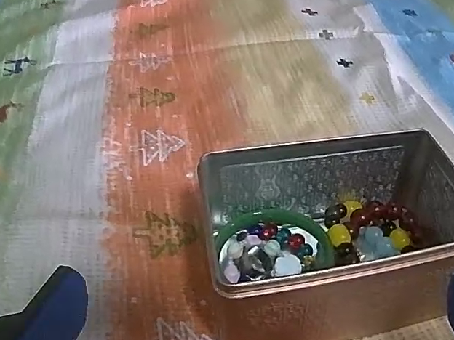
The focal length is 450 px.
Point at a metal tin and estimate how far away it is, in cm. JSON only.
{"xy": [276, 316], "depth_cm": 19.3}
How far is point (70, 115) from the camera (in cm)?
35.6
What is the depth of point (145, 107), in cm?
37.4
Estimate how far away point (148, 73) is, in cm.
41.7
